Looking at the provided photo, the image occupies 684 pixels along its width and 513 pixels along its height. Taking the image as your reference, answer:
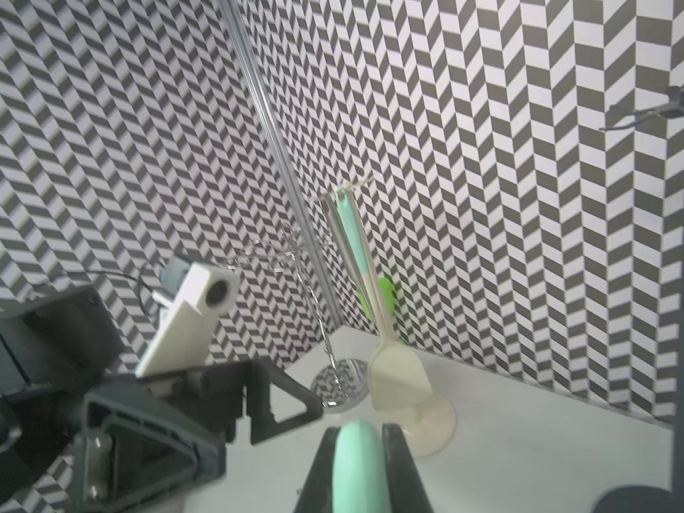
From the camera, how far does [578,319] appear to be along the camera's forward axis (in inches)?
16.49

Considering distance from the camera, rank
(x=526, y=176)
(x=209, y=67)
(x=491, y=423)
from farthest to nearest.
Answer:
(x=209, y=67)
(x=491, y=423)
(x=526, y=176)

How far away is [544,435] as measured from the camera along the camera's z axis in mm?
432

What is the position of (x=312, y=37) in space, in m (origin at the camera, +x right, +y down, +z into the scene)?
(-0.055, -0.381, 0.559)

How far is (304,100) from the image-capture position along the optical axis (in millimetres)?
648

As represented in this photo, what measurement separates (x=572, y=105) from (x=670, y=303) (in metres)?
0.24

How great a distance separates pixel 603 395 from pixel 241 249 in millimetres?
746

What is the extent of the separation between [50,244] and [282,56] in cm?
56.8

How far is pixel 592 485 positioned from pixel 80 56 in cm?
101.1

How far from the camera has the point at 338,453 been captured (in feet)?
0.23

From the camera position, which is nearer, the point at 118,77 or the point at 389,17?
the point at 389,17

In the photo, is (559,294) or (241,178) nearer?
(559,294)

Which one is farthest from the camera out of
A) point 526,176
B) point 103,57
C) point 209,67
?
point 209,67

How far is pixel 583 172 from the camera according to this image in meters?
0.36

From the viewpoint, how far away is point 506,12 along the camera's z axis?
347 mm

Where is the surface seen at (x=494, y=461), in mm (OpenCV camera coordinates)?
(217, 273, 416)

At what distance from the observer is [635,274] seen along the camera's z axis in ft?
1.17

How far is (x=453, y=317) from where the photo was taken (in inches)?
22.97

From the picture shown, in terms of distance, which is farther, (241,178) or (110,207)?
(241,178)

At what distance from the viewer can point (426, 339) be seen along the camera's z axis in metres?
0.67

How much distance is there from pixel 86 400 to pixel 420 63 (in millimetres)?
507

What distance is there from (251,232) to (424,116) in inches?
19.46

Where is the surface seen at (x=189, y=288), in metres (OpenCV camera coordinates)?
(-0.111, 0.022, 0.211)
